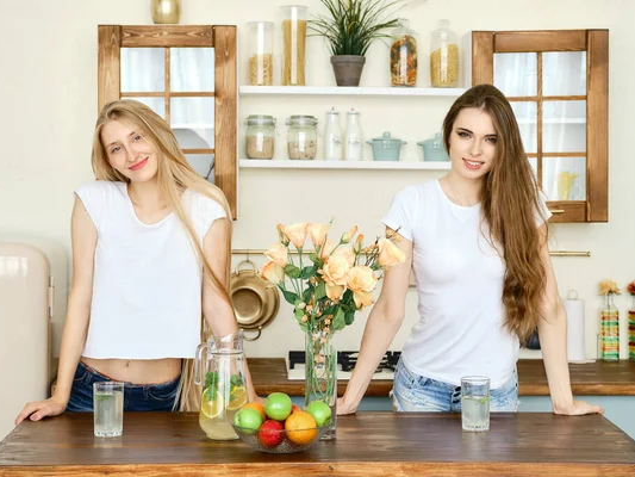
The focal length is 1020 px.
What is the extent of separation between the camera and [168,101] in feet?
12.3

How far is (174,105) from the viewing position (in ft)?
12.4

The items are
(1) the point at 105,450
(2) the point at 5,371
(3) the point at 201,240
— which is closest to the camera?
(1) the point at 105,450

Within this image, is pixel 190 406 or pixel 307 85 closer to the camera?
pixel 190 406

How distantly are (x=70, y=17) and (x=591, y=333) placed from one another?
7.99 feet

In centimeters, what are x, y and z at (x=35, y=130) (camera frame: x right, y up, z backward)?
(-111, 42, -401)

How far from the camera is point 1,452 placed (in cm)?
211

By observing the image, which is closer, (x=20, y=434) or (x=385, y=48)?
(x=20, y=434)

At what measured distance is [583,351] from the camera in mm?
3997

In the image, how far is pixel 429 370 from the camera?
8.70ft

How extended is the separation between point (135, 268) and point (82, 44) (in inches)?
64.6

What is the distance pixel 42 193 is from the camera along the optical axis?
402 centimetres

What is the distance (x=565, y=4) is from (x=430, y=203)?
1804 millimetres

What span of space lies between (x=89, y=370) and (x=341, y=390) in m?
1.05

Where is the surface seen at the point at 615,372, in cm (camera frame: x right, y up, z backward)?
(110, -50, -375)

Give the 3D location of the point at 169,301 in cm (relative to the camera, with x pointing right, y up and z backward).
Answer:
(-39, -16, -267)

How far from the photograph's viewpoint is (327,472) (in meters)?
2.04

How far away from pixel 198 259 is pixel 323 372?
61 cm

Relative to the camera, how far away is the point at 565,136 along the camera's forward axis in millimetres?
3881

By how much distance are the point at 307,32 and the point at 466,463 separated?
2.37 metres

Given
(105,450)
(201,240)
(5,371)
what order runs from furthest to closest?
(5,371)
(201,240)
(105,450)

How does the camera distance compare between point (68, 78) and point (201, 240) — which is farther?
point (68, 78)

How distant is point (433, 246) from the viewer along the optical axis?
2609 millimetres
